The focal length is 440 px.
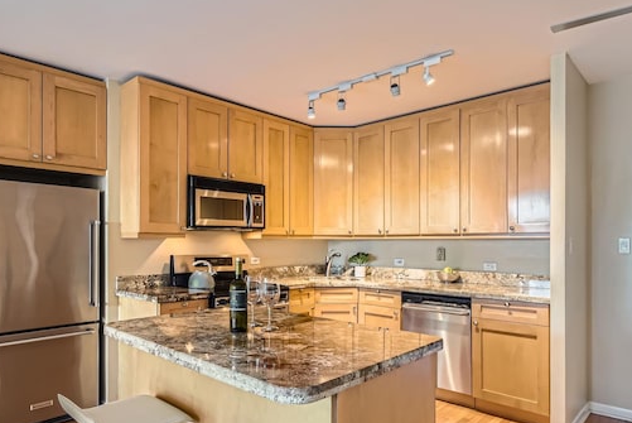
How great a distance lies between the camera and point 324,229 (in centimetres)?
465

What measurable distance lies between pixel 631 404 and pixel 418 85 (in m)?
2.88

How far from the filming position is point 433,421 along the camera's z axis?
1.69m

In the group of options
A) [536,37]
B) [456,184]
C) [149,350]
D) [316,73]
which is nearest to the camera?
[149,350]

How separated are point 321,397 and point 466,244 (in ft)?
11.0

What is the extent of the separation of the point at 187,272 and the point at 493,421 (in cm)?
271

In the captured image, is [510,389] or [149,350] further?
[510,389]

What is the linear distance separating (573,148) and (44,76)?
3725 mm

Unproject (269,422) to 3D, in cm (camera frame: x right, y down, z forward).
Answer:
(-16, 70, 142)

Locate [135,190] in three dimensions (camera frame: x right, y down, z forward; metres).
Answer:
(-1.36, -0.16, 3.28)

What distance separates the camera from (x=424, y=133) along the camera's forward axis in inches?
163

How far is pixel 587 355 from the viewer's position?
339 cm

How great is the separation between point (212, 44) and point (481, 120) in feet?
7.47

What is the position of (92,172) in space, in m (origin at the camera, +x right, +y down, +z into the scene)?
(-1.70, -0.29, 3.32)

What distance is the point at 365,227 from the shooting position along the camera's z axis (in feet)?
14.9

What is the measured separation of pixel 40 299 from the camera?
2.95 m

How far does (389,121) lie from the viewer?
4.40 meters

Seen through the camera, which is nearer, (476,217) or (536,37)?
(536,37)

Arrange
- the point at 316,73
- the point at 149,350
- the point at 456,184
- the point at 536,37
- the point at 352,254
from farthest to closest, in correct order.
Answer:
1. the point at 352,254
2. the point at 456,184
3. the point at 316,73
4. the point at 536,37
5. the point at 149,350

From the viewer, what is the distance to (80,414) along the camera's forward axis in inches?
55.3

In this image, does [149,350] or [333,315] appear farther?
[333,315]

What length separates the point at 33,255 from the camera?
2929 mm

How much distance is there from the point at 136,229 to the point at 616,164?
367 cm
